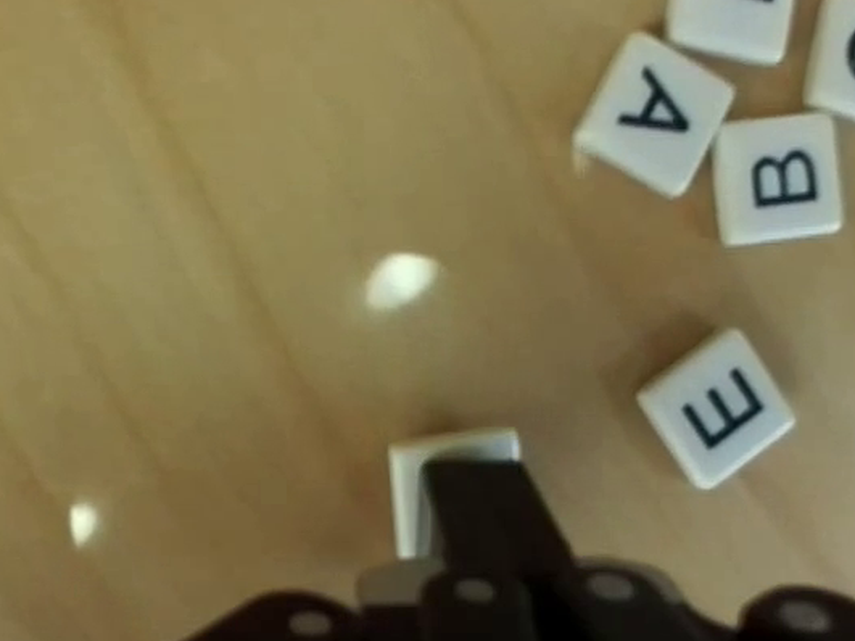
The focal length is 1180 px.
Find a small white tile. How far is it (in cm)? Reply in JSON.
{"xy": [715, 406], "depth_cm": 18.0}
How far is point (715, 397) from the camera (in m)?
0.18
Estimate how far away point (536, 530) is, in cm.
14.4
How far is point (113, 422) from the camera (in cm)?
17.2
